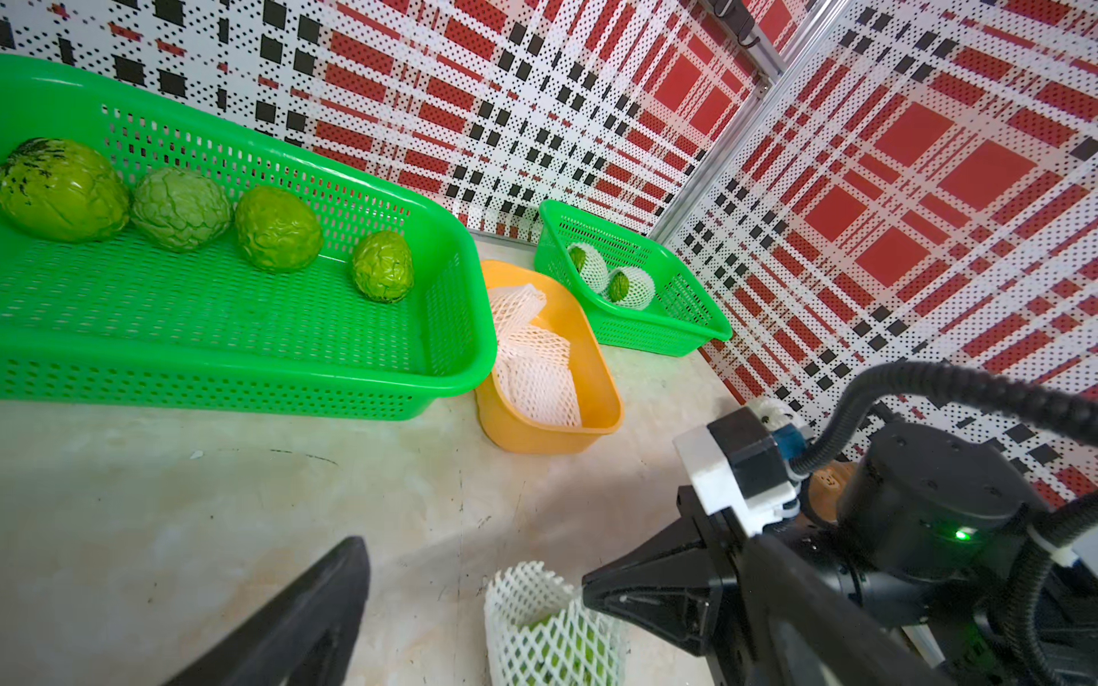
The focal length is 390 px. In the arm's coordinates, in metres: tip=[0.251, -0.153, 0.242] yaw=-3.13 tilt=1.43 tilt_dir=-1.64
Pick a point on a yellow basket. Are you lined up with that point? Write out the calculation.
Yellow basket: at (520, 434)
Where the gripper would land if lowered straight down: below the picture
Gap right in the picture ≈ 0.061 m
Gap up in the picture ≈ 0.198 m
Picture right, in the arm's axes = (cos(yaw), sin(yaw)) = (cos(-3.13), sin(-3.13)) = (-1.000, -0.012)
Picture up, in the arm's axes = (-sin(yaw), cos(yaw)) = (0.012, -1.000)
Move = gap right * picture right + gap up * picture up = 0.061 * (-1.000, -0.012) + 0.198 * (0.012, -1.000) = (-0.059, -0.199) m
Goal = tip + move = (0.251, -0.153) + (-0.059, -0.199) = (0.192, -0.352) m
Distance to move = sqrt((-0.059)^2 + (-0.199)^2) = 0.208 m
Lined up (within 0.02 m)? 0.208 >= 0.02, so no
